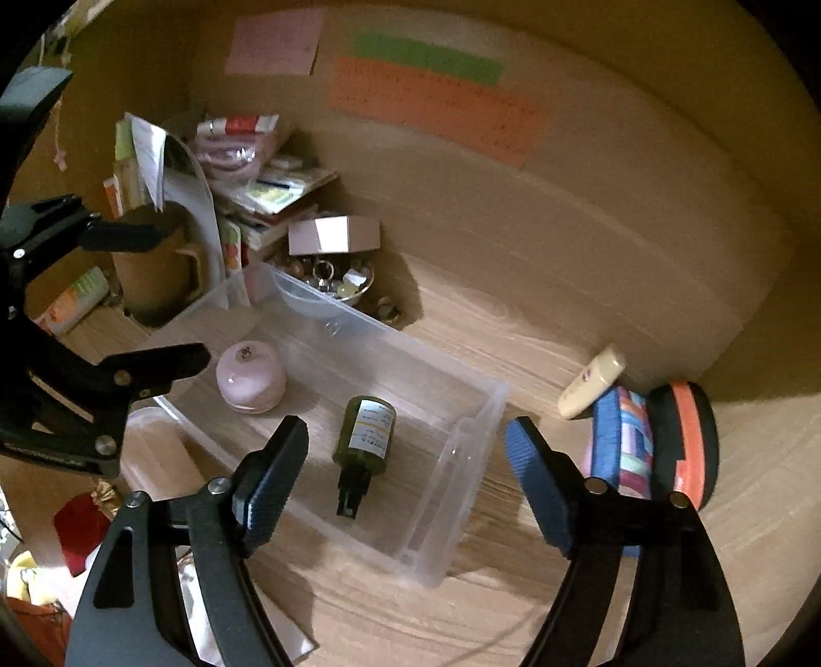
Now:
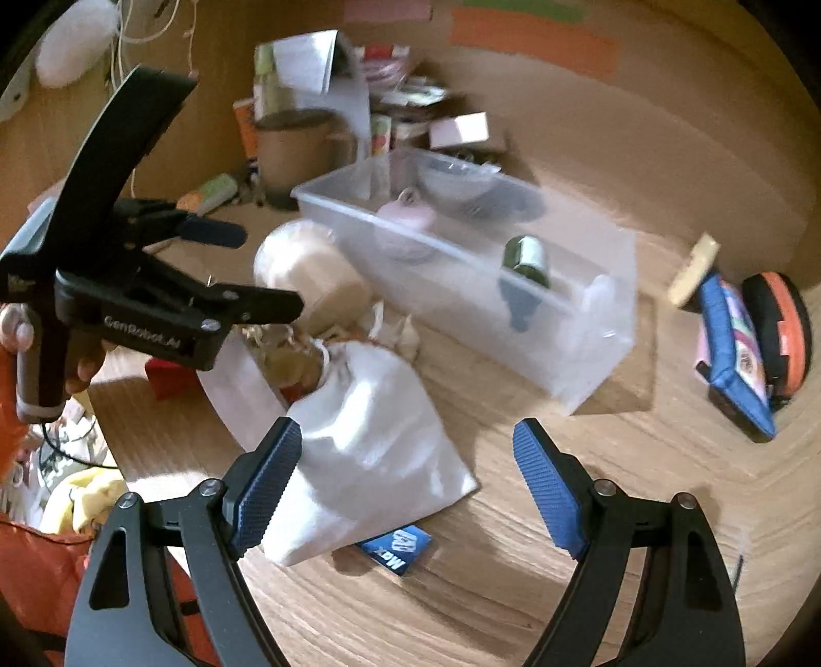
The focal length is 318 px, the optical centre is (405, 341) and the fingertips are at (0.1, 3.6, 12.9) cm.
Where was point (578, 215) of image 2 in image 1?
[441, 360]
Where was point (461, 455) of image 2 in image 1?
[299, 623]
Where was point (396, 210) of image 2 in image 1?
[235, 365]
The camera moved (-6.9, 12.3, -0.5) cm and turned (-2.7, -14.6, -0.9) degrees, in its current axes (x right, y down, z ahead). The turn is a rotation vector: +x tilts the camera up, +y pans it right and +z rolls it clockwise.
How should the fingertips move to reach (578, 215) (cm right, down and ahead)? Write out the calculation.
Match in image 1: (441, 360)
Lens distortion: too large to triangulate
Depth by eye: about 24.7 cm
Right of the camera: about 16.1 cm
Down from the camera: about -11.8 cm
From the fingertips = (right, down, depth) - fingertips = (16.1, -11.8, 24.7) - (0.1, 3.6, 12.9) = (16.0, -15.4, 11.8) cm
Between the fingers? no
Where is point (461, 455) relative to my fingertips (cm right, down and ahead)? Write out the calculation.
Match in image 1: (299, 623)
Lens distortion: too large to triangulate
Depth by eye: about 17.4 cm
Right of the camera: about 3.2 cm
Down from the camera: about 6.6 cm
From the fingertips = (right, down, depth) - fingertips = (3.2, 6.6, 17.4) - (0.1, 3.6, 12.9) = (3.1, 3.0, 4.5) cm
Between the fingers? no
